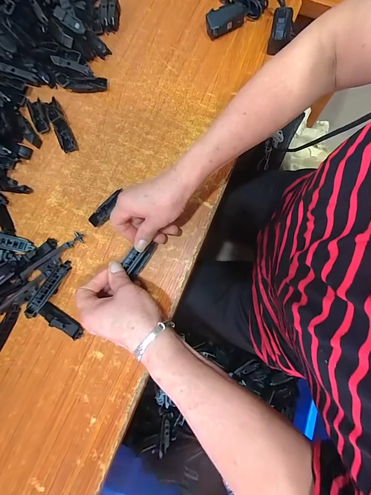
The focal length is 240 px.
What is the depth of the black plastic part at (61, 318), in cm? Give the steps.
Edges: (41, 307), (82, 336)
Real span ≈ 6.8 cm
Span in the image = √((82 − 41)² + (336 − 307)²) = 50 px
Depth = focal length × real span ÷ span in the image = 240 × 6.8 ÷ 50 = 32.6 cm
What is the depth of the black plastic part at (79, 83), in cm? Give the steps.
Edges: (58, 84), (107, 84)
Real span ≈ 8.5 cm
Span in the image = 107 − 58 = 49 px
Depth = focal length × real span ÷ span in the image = 240 × 8.5 ÷ 49 = 41.6 cm
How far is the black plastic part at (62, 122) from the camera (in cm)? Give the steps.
Edges: (52, 97), (76, 151)
Real span ≈ 9.7 cm
Span in the image = √((76 − 52)² + (151 − 97)²) = 59 px
Depth = focal length × real span ÷ span in the image = 240 × 9.7 ÷ 59 = 39.5 cm
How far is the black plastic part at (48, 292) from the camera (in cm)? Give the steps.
Edges: (69, 261), (26, 316)
Real span ≈ 9.8 cm
Span in the image = √((69 − 26)² + (316 − 261)²) = 70 px
Depth = focal length × real span ÷ span in the image = 240 × 9.8 ÷ 70 = 33.6 cm
